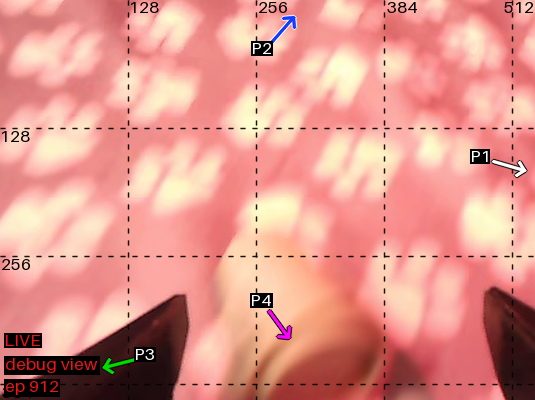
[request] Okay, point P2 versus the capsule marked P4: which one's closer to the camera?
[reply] The capsule marked P4.
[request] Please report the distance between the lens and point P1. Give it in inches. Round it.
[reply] Approx. 8 inches.
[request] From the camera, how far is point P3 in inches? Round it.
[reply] Approx. 4 inches.
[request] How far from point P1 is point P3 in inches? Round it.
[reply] Approx. 7 inches.
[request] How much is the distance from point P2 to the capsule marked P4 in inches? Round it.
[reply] Approx. 7 inches.
